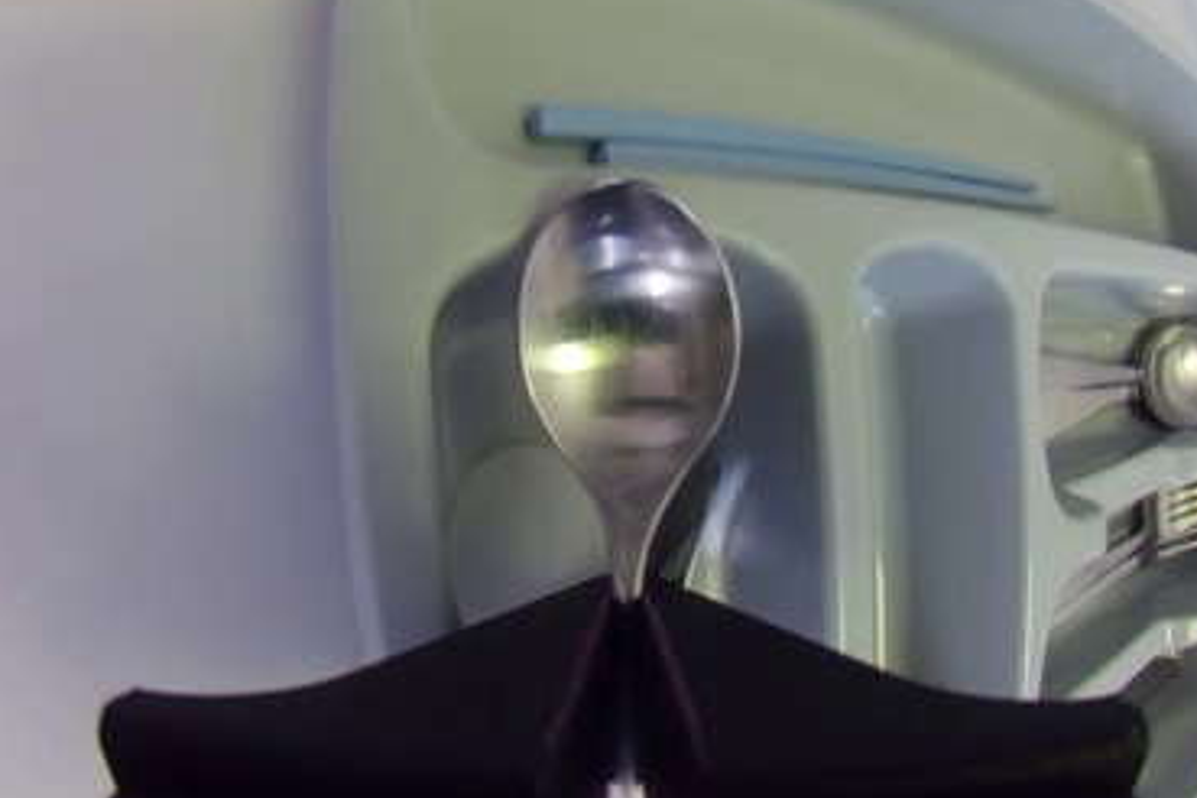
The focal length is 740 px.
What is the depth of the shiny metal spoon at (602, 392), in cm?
9.6
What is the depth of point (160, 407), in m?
0.100
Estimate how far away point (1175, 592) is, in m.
0.224
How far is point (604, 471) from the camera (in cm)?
9.7
